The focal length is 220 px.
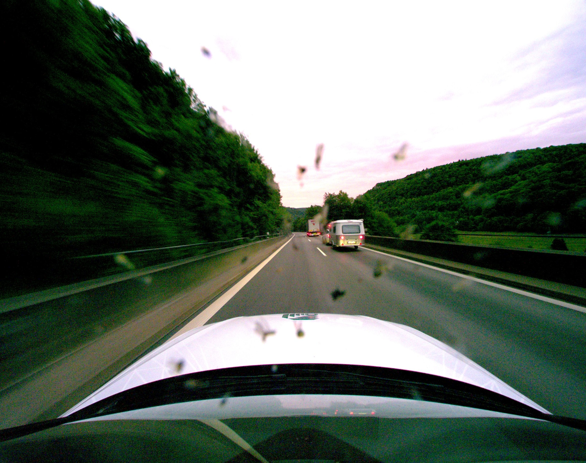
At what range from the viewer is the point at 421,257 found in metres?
9.99

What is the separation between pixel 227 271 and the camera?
783 centimetres

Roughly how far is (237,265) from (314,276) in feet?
12.1

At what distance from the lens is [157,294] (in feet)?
13.8

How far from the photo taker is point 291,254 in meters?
14.8

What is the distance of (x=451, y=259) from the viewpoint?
8924 mm

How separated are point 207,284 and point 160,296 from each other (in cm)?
168

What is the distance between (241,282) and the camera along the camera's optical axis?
21.9ft

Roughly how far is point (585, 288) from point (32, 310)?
9.18 metres

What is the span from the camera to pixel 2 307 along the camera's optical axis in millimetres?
2101

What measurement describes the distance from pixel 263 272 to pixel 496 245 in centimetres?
790

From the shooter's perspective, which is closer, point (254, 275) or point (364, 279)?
point (364, 279)

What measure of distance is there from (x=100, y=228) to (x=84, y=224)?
1.65 m

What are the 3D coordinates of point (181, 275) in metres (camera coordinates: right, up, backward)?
(-2.68, -1.03, -5.11)

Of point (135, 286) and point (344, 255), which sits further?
point (344, 255)

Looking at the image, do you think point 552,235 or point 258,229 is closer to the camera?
point 552,235

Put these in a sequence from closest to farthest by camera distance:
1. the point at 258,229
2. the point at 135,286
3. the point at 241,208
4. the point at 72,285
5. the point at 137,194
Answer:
the point at 72,285, the point at 135,286, the point at 137,194, the point at 258,229, the point at 241,208

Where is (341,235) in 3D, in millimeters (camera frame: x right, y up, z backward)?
(2908, -371, -14369)

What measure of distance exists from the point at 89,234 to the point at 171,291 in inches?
169

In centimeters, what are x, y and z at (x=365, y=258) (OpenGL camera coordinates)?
(363, -145, -1157)

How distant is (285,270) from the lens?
8429mm

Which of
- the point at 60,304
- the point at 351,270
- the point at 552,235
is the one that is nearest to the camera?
the point at 60,304

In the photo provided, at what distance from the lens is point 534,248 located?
604 cm
